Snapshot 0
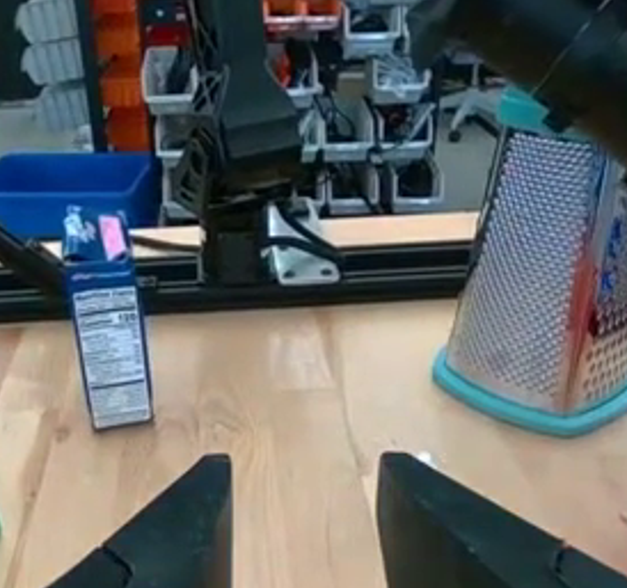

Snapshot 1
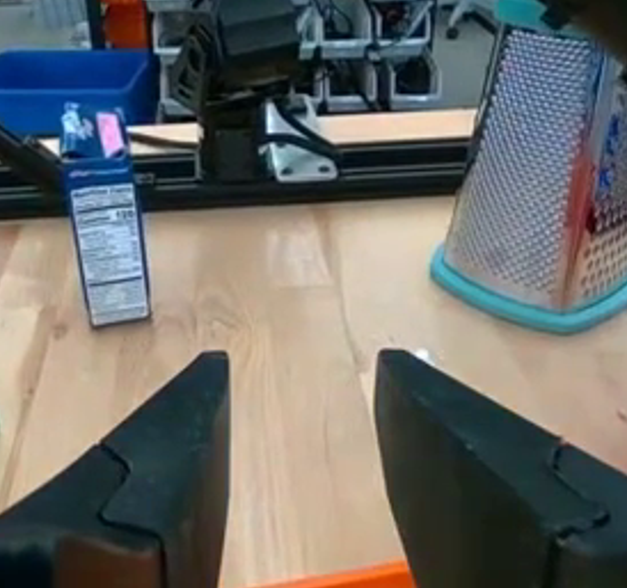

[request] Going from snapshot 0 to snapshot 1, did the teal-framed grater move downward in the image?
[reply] No
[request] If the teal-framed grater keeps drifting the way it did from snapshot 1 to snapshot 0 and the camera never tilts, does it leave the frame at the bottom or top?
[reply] Bottom
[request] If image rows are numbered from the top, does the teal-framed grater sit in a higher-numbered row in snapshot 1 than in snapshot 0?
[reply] No
